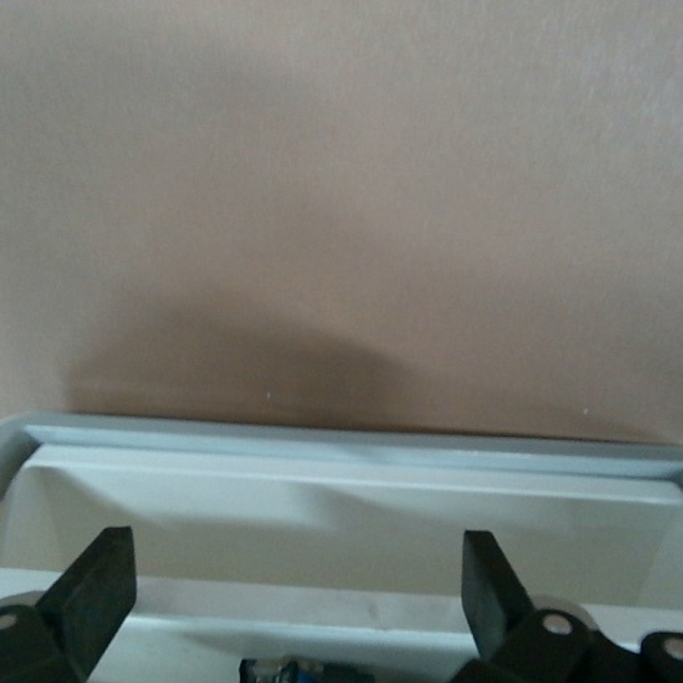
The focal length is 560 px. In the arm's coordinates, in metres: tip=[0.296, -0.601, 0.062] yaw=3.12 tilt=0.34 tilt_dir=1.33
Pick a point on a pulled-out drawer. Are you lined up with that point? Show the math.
Pulled-out drawer: at (344, 496)
Going straight down, the gripper lands at: (298, 561)
Gap right in the image: about 0.011 m
Gap up in the image: about -0.010 m, after correcting for the viewing angle (in raw pixels, the point is above the landing spot)
Image right, in the arm's axes = (cos(yaw), sin(yaw)) = (cos(3.12), sin(3.12)) = (-1.000, 0.022)
Image up, in the arm's axes = (-sin(yaw), cos(yaw)) = (-0.022, -1.000)
Move = gap right * image right + gap up * image up = 0.011 * (-1.000, 0.022) + (-0.010) * (-0.022, -1.000) = (-0.011, 0.010) m
Goal = tip + move = (0.296, -0.601) + (-0.011, 0.010) = (0.285, -0.591) m
Distance to move = sqrt((-0.011)^2 + 0.010^2) = 0.015 m
Lined up (within 0.02 m)? 0.015 < 0.02, so yes
